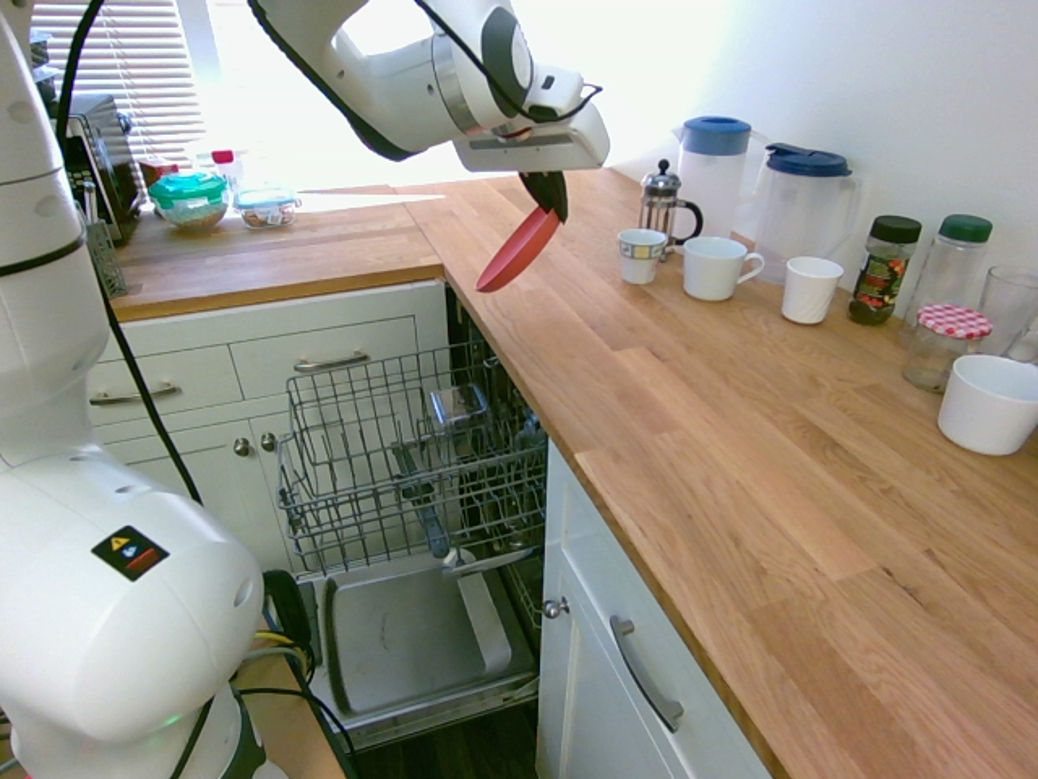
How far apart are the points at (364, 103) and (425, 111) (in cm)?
5.7
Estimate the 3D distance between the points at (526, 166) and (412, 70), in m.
0.23
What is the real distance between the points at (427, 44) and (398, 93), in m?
0.05
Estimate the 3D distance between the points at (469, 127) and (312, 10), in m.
0.20
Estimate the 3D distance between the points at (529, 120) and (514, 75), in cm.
11.2
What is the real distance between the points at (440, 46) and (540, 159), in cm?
21.5
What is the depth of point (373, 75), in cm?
58.8
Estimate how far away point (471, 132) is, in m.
0.61
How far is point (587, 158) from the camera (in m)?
0.73
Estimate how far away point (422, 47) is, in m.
0.58
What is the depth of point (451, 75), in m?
0.57
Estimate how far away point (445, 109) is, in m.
0.59
